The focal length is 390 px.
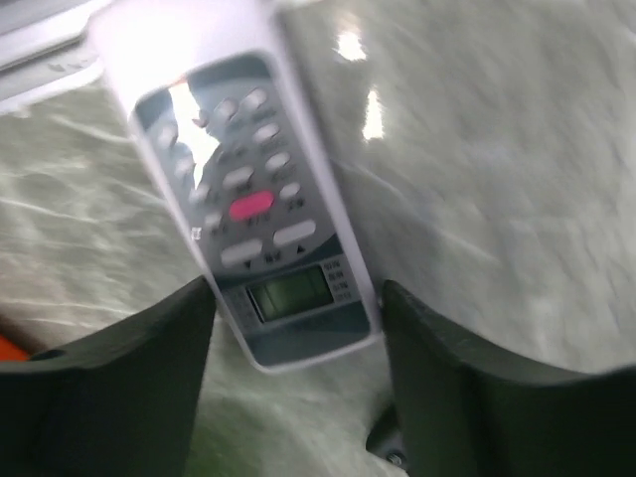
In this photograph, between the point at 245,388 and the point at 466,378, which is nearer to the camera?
the point at 466,378

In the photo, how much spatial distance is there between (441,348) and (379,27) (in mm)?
99

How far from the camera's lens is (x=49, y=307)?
0.518ft

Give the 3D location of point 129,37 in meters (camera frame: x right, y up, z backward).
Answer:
(-0.052, 0.057, -0.108)

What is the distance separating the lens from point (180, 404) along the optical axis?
0.107 metres

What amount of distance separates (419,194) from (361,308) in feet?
0.152

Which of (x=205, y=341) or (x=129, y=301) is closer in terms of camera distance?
(x=205, y=341)

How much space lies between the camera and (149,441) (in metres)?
0.088

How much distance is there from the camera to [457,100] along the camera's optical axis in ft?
0.426

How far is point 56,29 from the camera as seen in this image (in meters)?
0.125

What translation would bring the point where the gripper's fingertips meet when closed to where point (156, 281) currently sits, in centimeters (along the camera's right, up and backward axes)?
(-5.8, 0.2, -0.4)

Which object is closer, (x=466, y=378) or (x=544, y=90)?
(x=466, y=378)

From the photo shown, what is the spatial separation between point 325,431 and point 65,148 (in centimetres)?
15.9

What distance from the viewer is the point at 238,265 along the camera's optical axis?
13.1cm

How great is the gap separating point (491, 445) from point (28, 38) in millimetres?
172

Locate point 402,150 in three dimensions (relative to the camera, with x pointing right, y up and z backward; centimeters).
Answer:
(3.0, 3.2, -13.6)

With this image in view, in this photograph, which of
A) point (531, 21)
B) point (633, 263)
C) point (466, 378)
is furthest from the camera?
point (633, 263)

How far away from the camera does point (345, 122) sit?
13.3cm

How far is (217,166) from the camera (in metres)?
0.119

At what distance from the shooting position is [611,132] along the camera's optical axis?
5.23 inches

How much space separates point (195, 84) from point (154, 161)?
0.086ft

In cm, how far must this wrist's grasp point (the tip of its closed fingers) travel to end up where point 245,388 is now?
5.8

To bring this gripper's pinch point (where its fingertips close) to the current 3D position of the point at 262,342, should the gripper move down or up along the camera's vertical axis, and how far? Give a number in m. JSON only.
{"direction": "down", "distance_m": 0.019}

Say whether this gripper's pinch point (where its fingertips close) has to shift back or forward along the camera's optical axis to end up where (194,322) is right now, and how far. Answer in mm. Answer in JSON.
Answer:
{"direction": "back", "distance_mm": 31}

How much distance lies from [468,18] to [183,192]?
0.346 ft

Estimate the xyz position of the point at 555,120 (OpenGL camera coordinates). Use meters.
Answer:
(0.082, 0.041, -0.132)

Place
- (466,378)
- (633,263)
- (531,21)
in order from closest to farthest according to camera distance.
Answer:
(466,378) → (531,21) → (633,263)
